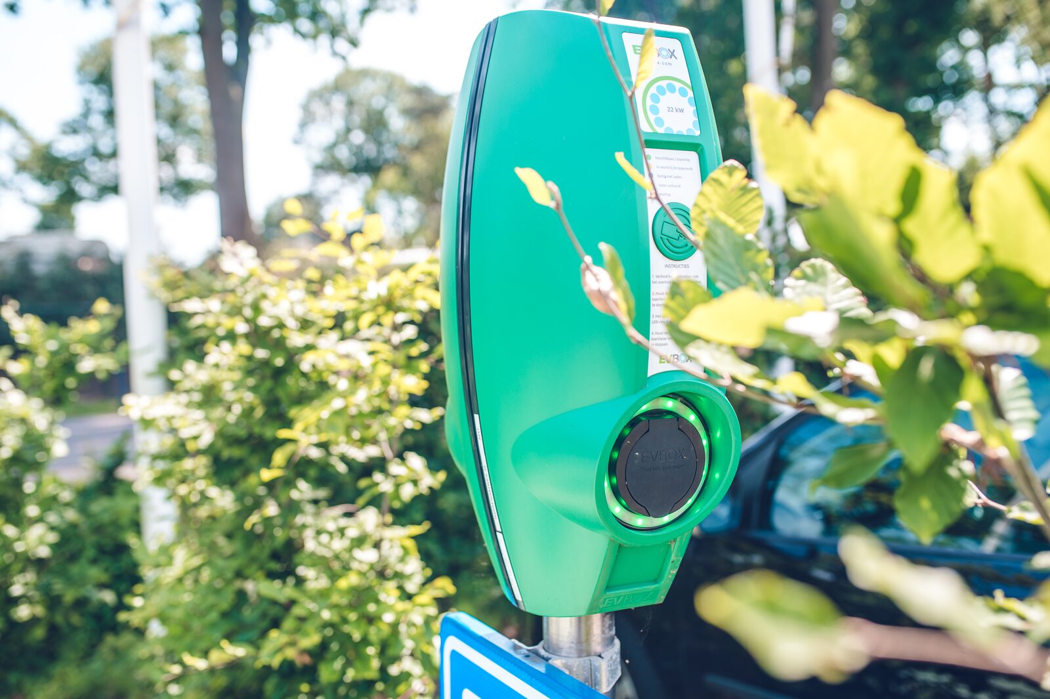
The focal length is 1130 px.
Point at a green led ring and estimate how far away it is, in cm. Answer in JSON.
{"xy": [614, 455], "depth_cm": 105.8}
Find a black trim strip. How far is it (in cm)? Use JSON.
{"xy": [464, 287], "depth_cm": 117.1}
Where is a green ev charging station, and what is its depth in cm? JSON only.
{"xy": [538, 338], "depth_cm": 111.3}
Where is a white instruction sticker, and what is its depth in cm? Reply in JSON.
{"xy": [671, 245], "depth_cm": 113.1}
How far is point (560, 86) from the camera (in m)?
1.14
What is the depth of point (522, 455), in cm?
112.4
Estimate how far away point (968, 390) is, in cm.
60.0
